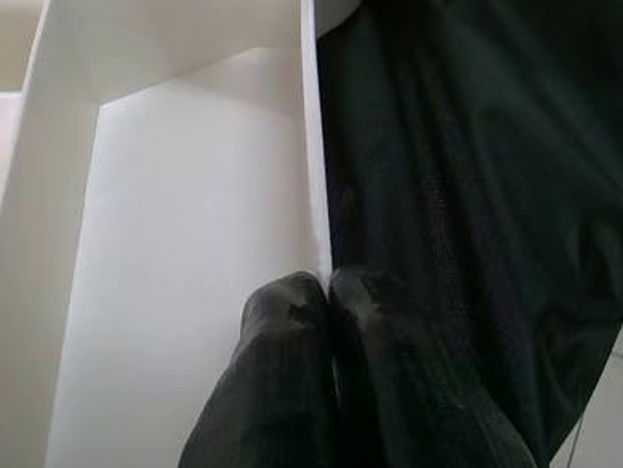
From the camera, the spot at pixel (114, 96) is more distant than the spot at pixel (44, 455) by 0.069 m.
The estimated depth of the spot at pixel (351, 294) from the camera is 0.084 m.
The camera is separated from the spot at pixel (447, 52) by 0.211 m.
Measured from the camera, the spot at pixel (524, 403) is 0.149 m away.
The straight-line distance between the spot at pixel (351, 294) and the spot at pixel (44, 455) is 0.083 m.
As the crow flies, the spot at pixel (301, 364) to the spot at pixel (447, 52) is 0.164 m.
